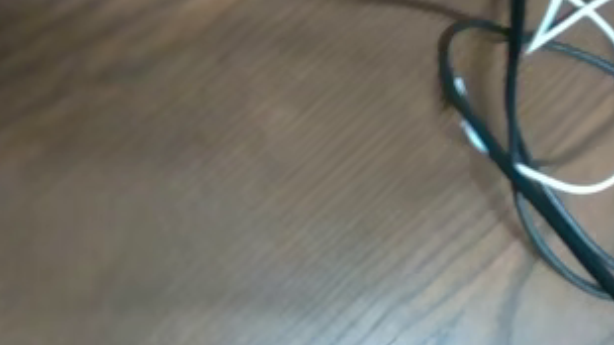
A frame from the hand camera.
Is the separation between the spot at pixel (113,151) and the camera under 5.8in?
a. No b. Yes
a
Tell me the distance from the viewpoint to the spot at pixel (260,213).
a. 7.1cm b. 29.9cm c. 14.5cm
b
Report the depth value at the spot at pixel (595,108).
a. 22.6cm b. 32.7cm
b
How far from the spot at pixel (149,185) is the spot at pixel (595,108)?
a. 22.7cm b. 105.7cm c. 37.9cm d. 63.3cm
a
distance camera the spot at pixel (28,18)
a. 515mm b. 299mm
b
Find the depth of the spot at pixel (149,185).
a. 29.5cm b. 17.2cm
a
